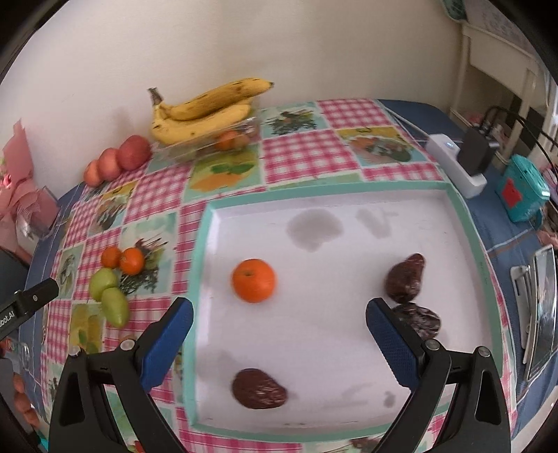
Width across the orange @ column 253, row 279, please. The orange @ column 253, row 279 measures 3.9 centimeters across.
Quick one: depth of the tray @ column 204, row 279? The tray @ column 204, row 279 lies at roughly 20.5 centimeters from the camera.
